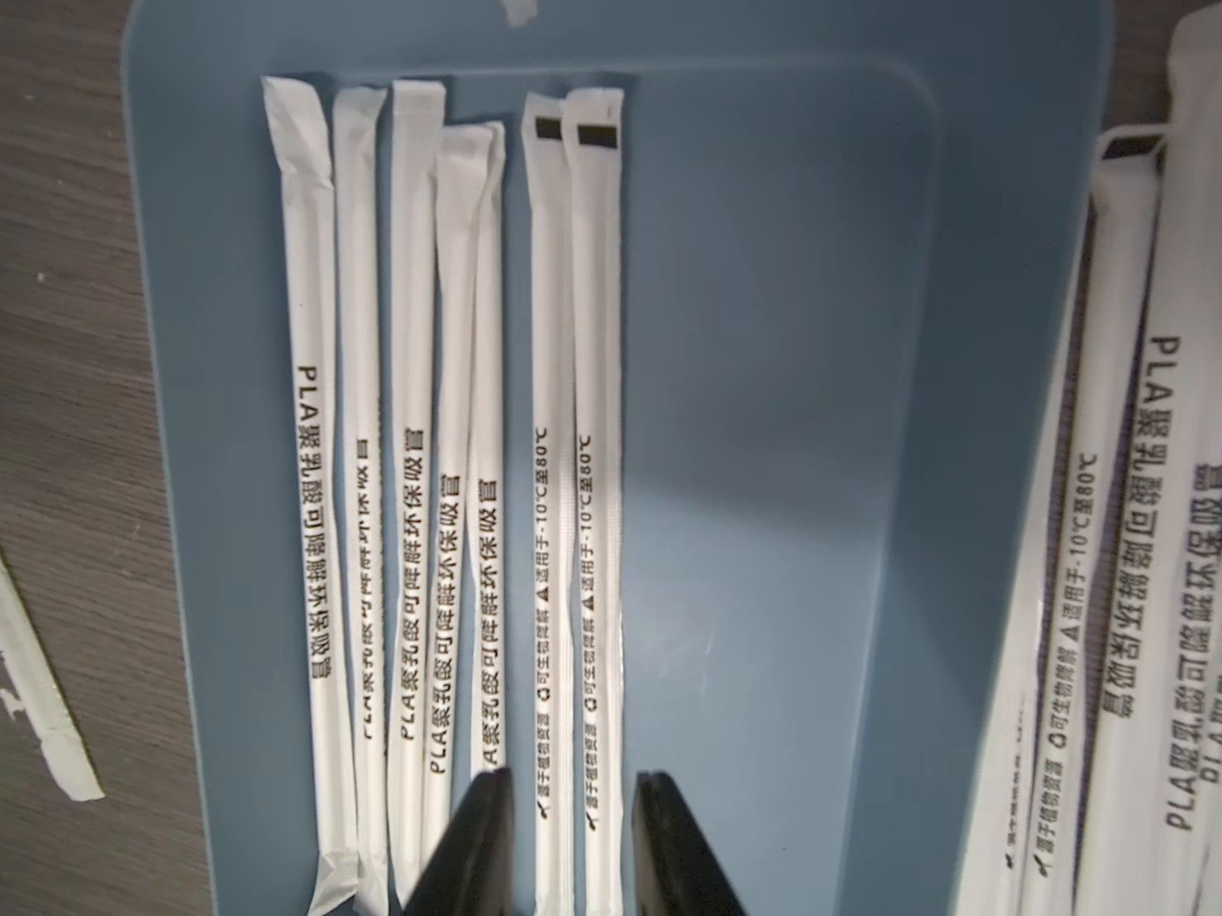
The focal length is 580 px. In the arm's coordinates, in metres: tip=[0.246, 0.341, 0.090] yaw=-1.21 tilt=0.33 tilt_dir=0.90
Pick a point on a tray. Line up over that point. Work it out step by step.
Tray: pixel (773, 484)
Going straight down, the gripper lands at: (639, 611)
Gap right in the picture ~ 0.035 m
Gap up in the picture ~ 0.035 m
Picture right, in the arm's axes = (cos(yaw), sin(yaw)) = (cos(-1.21), sin(-1.21)) = (0.353, -0.936)
Picture up, in the arm's axes = (-sin(yaw), cos(yaw)) = (0.936, 0.353)
Move = gap right * picture right + gap up * picture up = 0.035 * (0.353, -0.936) + 0.035 * (0.936, 0.353) = (0.045, -0.020) m
Goal = tip + move = (0.246, 0.341) + (0.045, -0.020) = (0.291, 0.321) m
Length of the move = sqrt(0.045**2 + (-0.020)**2) = 0.049 m
Lined up to begin with (within 0.02 m)? 0.049 >= 0.02, so no
